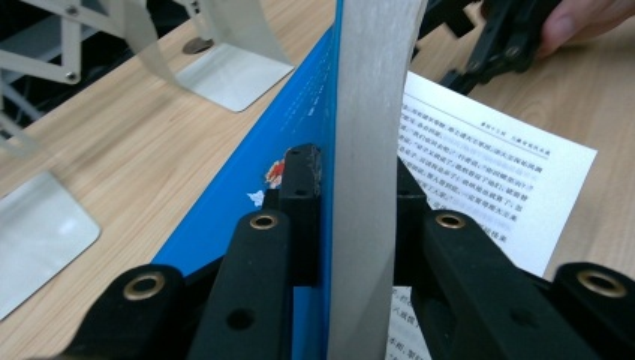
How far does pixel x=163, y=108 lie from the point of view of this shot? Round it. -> 14 inches
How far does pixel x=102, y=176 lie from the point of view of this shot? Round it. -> 12 inches
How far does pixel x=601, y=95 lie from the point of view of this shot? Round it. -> 10 inches
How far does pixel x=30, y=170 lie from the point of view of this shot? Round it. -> 13 inches
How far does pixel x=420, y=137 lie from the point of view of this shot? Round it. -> 7 inches
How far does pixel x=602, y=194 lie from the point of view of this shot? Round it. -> 8 inches
